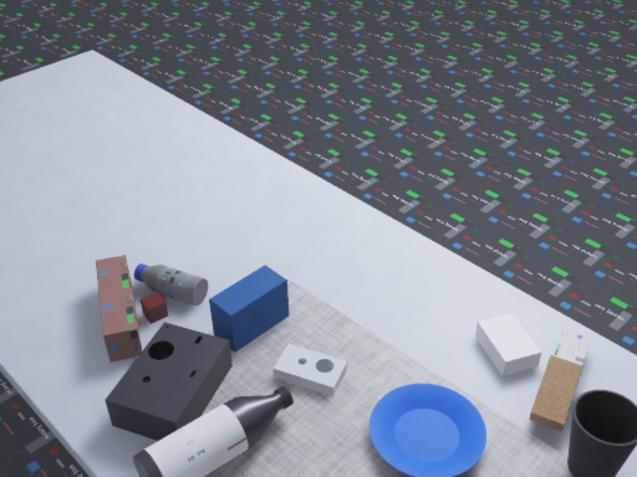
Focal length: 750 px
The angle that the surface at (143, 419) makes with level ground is 89 degrees.
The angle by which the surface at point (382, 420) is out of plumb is 67 degrees.
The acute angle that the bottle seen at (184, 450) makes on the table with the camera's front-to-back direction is 53 degrees.
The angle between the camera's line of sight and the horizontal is 38 degrees.
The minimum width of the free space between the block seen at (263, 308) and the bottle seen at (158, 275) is 2.7 inches.
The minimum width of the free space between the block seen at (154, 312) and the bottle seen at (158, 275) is 0.5 inches.
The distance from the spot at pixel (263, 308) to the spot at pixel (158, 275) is 8.1 inches.
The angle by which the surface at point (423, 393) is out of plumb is 67 degrees.
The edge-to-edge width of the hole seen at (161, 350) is 1.5 inches.
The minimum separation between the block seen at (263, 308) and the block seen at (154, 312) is 3.7 inches.
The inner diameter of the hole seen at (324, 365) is 1.1 inches.
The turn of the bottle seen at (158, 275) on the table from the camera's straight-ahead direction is 64 degrees.
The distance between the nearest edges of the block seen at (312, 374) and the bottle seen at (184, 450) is 1.7 inches.
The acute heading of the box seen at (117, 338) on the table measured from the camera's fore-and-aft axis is 16 degrees.
